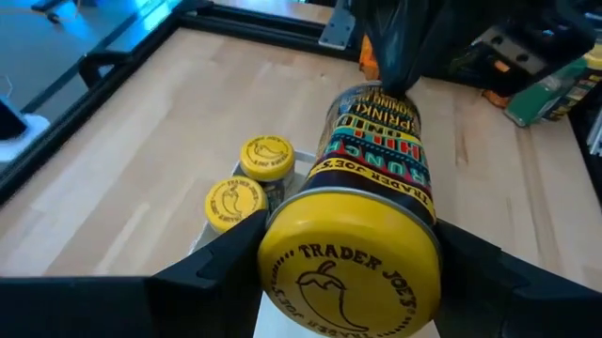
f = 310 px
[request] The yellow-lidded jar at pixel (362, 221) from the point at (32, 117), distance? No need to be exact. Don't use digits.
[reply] two hundred three centimetres
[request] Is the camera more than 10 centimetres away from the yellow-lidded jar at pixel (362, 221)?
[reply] no
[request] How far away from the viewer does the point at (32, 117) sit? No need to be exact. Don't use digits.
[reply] one hundred fifty-two centimetres
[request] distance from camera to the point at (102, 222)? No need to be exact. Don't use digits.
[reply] thirty-five centimetres
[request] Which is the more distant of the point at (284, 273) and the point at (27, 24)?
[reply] the point at (27, 24)
